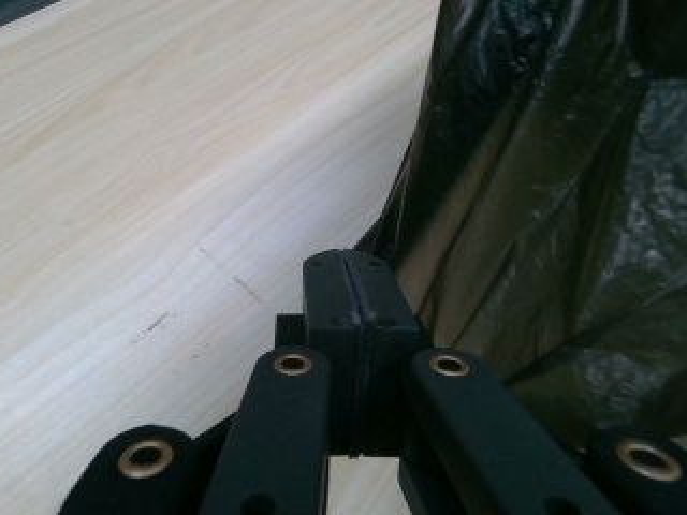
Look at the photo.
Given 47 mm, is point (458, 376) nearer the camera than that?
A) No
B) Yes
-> A)
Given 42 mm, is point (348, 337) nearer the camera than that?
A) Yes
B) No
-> B)
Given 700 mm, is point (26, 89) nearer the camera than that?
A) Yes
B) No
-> A)
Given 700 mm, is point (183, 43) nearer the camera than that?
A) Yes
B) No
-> A)
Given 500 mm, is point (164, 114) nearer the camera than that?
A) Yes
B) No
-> A)
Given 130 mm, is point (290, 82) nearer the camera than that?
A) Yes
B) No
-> B)
